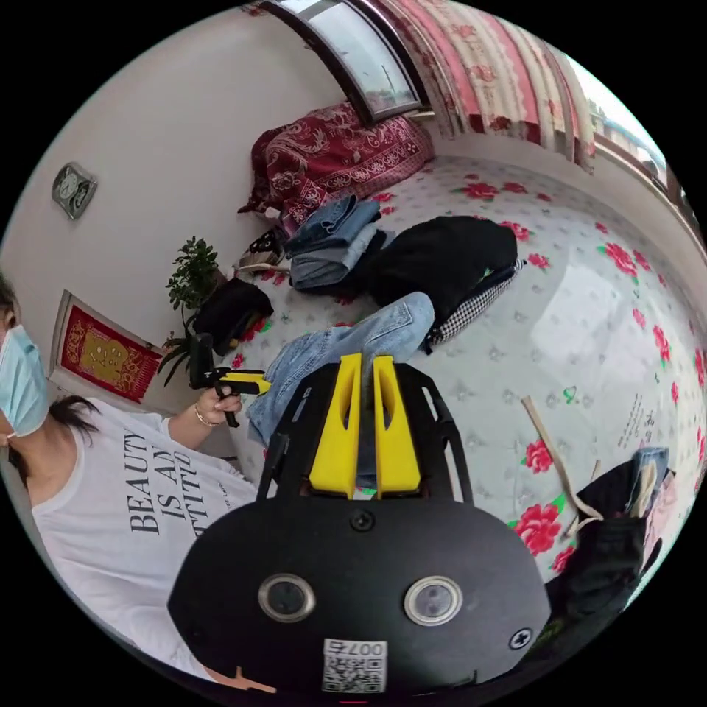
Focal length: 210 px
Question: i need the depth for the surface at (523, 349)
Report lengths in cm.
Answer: Around 49.2 centimetres

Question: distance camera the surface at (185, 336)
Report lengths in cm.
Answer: Around 144.3 centimetres

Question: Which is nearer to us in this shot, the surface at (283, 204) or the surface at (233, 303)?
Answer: The surface at (233, 303)

